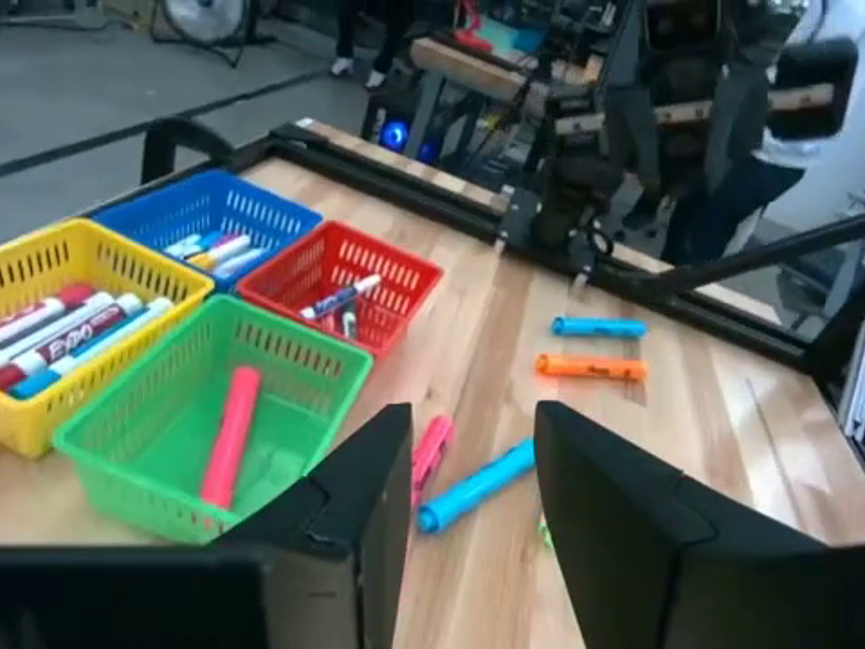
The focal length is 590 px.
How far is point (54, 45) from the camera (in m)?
3.38
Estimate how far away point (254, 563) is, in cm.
3.5
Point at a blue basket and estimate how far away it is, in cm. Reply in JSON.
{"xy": [208, 204], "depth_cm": 53.0}
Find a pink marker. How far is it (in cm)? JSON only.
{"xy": [224, 466], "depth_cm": 32.5}
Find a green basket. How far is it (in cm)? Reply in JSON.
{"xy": [139, 435], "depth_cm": 33.0}
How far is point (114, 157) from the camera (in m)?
2.52
